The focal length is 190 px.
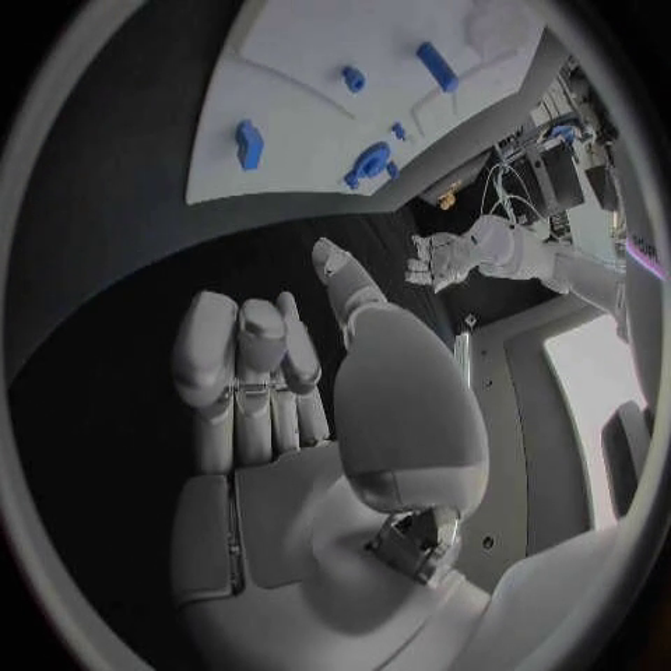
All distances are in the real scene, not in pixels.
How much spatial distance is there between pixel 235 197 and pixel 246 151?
3.64 inches

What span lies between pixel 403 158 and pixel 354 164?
136 mm

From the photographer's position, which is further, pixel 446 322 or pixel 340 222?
pixel 446 322

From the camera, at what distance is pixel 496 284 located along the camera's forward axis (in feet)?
6.604

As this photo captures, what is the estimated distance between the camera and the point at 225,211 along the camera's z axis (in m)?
0.184

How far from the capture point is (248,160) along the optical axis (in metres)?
0.105

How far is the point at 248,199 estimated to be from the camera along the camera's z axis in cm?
19.2

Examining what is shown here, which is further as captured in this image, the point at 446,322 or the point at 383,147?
the point at 446,322

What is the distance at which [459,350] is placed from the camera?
96.81 inches

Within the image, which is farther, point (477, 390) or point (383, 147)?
point (477, 390)

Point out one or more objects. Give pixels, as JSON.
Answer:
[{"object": "board", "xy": [322, 71]}]

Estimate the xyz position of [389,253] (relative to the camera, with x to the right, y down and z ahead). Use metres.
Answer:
(0.488, -0.543, 1.461)

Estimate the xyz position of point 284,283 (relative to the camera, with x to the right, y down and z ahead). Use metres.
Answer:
(-0.181, -0.166, 0.719)

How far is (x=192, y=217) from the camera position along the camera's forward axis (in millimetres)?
151

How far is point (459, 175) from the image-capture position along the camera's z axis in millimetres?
1056

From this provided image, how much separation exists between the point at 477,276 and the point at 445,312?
64.3 centimetres

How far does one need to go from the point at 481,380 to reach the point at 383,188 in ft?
7.831

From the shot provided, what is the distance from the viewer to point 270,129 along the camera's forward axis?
0.117 m
